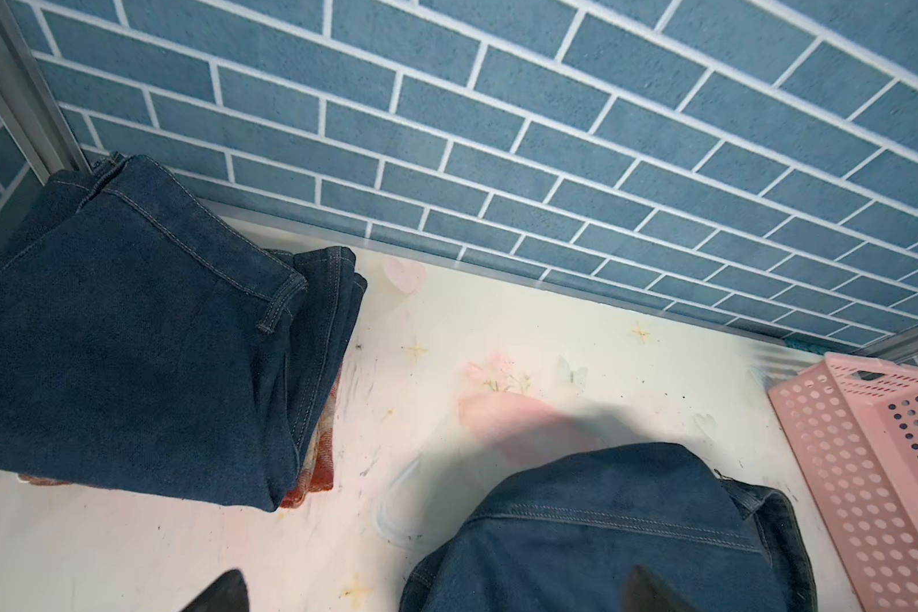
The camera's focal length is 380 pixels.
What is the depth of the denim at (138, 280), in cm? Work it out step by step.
Physical size ~ 22.2 cm
Edge pixels: (99, 486), (160, 167)
Apparent size = sqrt((160 - 99)**2 + (486 - 167)**2) = 325 px
Distance = focal length * physical size / apparent size = 380 * 22.2 / 325 = 26.0 cm
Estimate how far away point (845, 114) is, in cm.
35.0
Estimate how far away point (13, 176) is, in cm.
36.0
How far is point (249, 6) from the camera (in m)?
0.290
